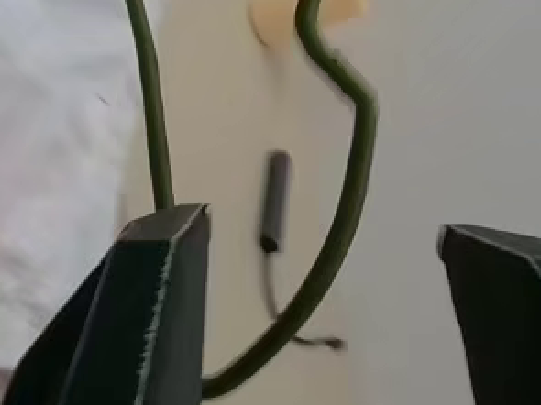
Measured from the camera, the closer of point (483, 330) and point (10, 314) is point (483, 330).
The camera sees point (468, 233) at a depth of 9.4 centimeters.
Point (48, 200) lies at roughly 28.0 centimeters from the camera.
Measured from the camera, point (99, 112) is 33.7 centimeters away.
